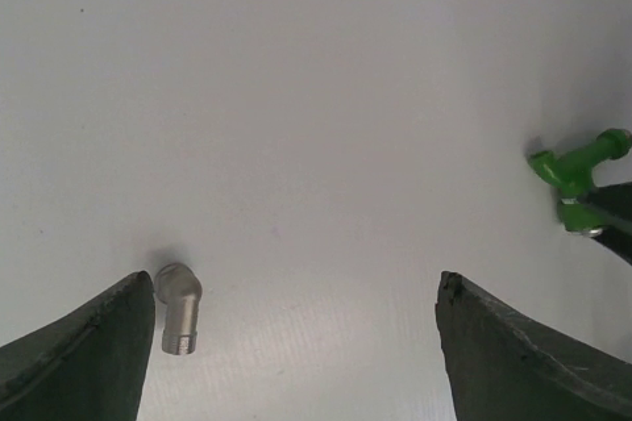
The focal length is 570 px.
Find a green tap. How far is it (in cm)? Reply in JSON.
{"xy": [564, 169], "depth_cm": 46.4}
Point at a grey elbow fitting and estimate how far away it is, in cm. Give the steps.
Location: (177, 280)
Edge pixels: (179, 263), (179, 354)
Size in the image = 354 - 263 = 91 px
Physical size ~ 5.4 cm
Depth = focal length * physical size / size in the image = 570 * 5.4 / 91 = 33.8 cm
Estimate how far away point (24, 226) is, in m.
0.309
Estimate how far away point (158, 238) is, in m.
0.342
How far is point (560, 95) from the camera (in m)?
0.471
